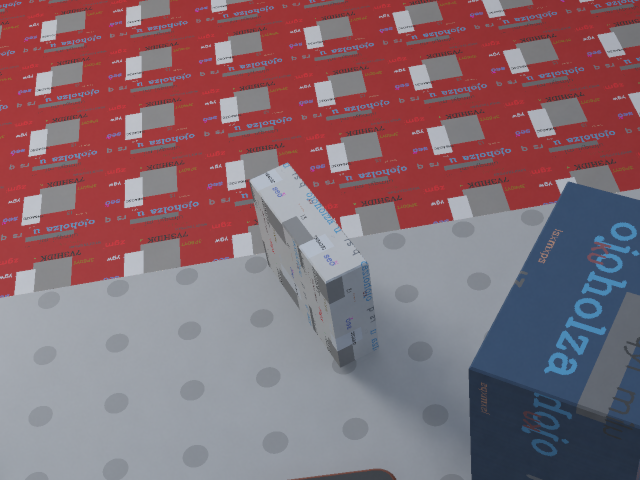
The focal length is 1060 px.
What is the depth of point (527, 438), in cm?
38.0
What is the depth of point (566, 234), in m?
0.40
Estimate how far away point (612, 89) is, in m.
2.07
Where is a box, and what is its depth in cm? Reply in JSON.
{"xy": [316, 264], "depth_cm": 53.8}
